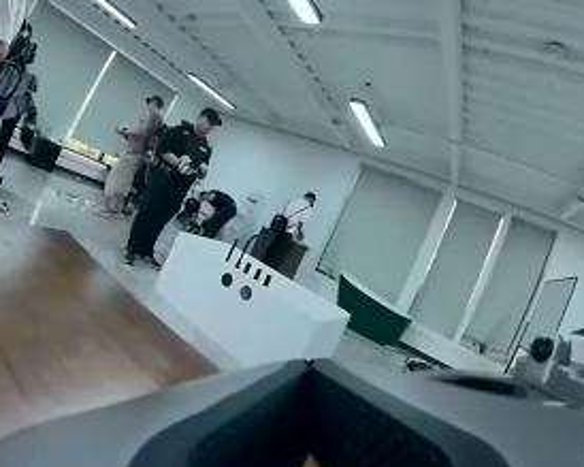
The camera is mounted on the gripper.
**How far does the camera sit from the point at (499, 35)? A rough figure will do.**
1.8m.

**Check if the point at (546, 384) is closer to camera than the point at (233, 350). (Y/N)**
Y.

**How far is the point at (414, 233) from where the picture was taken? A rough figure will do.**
4.2m.

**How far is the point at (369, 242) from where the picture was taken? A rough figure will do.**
4.4m.

